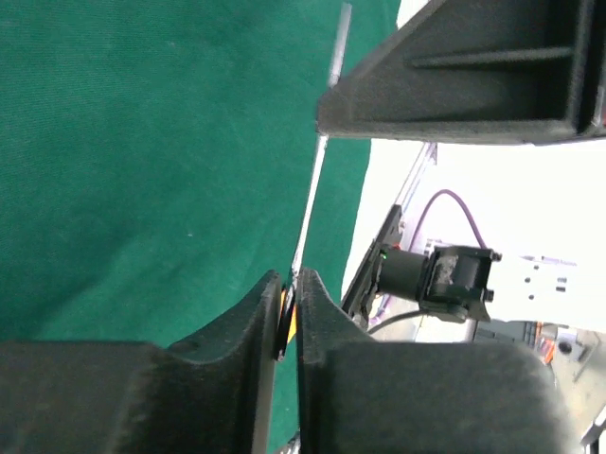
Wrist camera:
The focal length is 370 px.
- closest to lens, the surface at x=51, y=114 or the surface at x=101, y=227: the surface at x=51, y=114
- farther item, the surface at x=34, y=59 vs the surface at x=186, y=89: the surface at x=186, y=89
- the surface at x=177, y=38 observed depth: 15.9 centimetres
